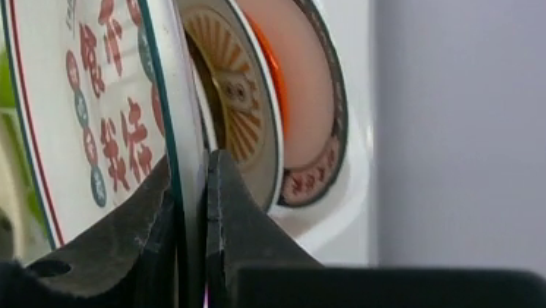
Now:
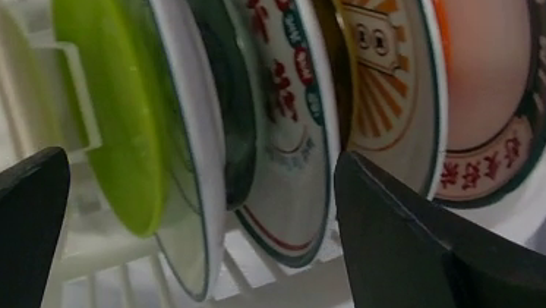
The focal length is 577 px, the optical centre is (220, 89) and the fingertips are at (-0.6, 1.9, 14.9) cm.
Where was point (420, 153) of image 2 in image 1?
[269, 166]
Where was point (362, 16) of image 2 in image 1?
[228, 76]
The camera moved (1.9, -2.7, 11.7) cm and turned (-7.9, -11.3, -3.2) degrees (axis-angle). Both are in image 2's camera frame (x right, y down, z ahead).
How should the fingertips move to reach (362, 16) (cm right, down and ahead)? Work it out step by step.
In image 1: (228, 76)
Lens distortion: small, but the point shifts too little to triangulate reliably
Depth by eye ≈ 26.6 cm
Right of the camera = (x − centre x) × depth ÷ focal length = (362 − 220) × 26.6 ÷ 577 = 6.5 cm
Down from the camera = (y − centre y) × depth ÷ focal length = (16 − 89) × 26.6 ÷ 577 = -3.4 cm
From the fingertips = (right, down, depth) − fingertips = (6.5, -3.4, 26.6) − (-0.6, 1.9, 14.9) = (7.1, -5.3, 11.7) cm
Between the fingers? no
